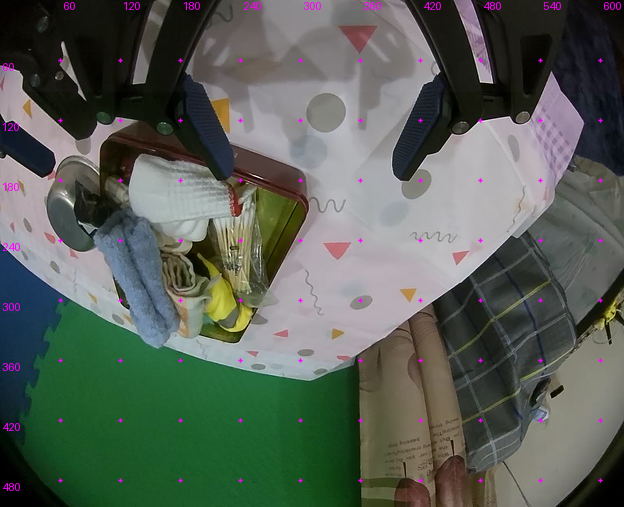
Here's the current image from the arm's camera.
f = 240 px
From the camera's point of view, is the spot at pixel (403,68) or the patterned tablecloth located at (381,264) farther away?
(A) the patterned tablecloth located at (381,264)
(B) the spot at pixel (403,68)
A
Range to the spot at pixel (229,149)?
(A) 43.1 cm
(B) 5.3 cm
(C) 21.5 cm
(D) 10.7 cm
D
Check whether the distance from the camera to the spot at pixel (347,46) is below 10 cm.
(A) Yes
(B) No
B
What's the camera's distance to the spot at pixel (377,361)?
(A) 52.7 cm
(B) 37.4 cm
A
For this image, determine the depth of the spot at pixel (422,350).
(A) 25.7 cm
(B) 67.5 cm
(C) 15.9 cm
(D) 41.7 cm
D
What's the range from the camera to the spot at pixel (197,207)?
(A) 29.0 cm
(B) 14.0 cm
B
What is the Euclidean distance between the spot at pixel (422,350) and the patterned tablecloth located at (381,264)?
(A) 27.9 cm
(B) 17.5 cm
A
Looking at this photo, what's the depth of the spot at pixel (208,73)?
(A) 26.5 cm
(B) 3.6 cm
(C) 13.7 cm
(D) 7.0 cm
C
